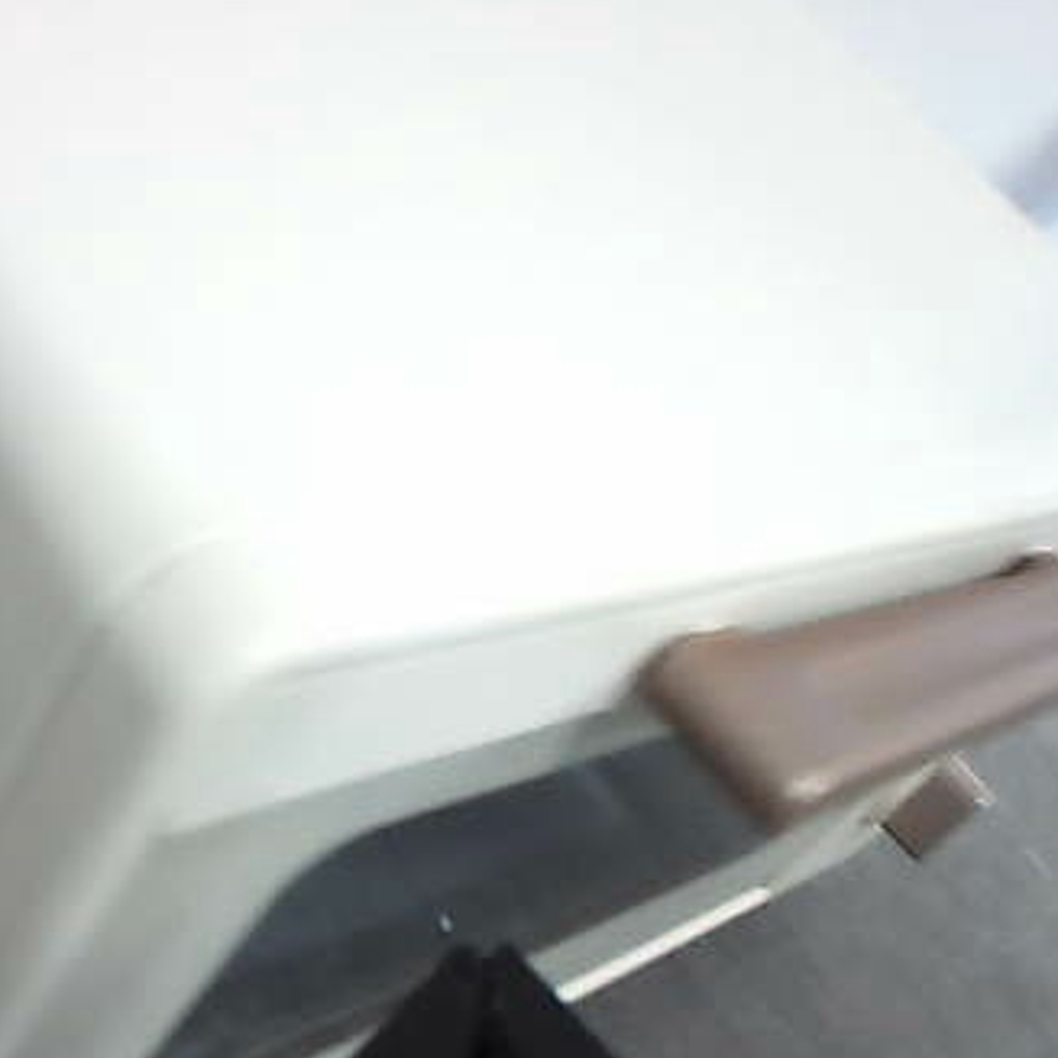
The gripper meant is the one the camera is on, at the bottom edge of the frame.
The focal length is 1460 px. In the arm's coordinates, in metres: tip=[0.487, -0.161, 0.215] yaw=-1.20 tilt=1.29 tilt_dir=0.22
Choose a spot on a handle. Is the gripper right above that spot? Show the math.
Handle: at (894, 694)
Where the gripper would land: (491, 1053)
Offset right in the image ≈ 0.068 m
Offset up in the image ≈ 0.090 m
Image right, in the arm's axes = (cos(yaw), sin(yaw)) = (cos(-1.20), sin(-1.20)) = (0.362, -0.932)
Image up, in the arm's axes = (-sin(yaw), cos(yaw)) = (0.932, 0.362)
Move = offset right × image right + offset up × image up = 0.068 × (0.362, -0.932) + 0.090 × (0.932, 0.362) = (0.108, -0.031) m
New position = tip + move = (0.487, -0.161) + (0.108, -0.031) = (0.595, -0.192) m
Length of the move = √(0.108² + (-0.031)²) = 0.112 m
Lined up (within 0.02 m)? 0.112 ≥ 0.02, so no
